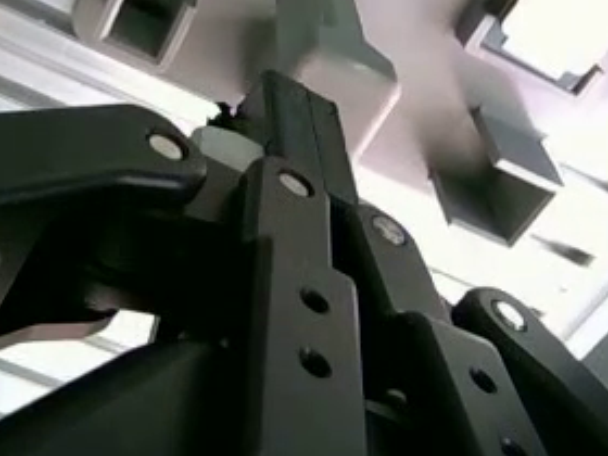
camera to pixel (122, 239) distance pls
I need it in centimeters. Around 11.1cm.
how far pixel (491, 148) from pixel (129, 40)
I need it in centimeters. Around 15.1cm.
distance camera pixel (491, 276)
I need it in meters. About 0.439m.
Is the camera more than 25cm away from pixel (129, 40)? yes
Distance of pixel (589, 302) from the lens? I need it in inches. 17.8in, roughly.
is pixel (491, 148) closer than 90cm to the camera yes
